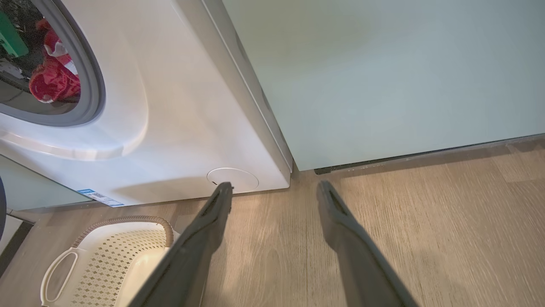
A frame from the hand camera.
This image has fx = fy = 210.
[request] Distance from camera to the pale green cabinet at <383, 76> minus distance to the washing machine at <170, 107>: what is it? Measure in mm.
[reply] I'd say -46 mm.
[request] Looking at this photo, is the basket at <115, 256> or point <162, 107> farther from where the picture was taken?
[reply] The basket at <115, 256> is deeper.
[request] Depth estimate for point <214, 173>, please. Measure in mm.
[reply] I'd estimate 440 mm.
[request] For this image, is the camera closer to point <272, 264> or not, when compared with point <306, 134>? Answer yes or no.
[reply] No
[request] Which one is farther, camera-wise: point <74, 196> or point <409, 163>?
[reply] That's point <74, 196>.
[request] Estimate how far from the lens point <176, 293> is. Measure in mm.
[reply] About 55 mm from the camera.
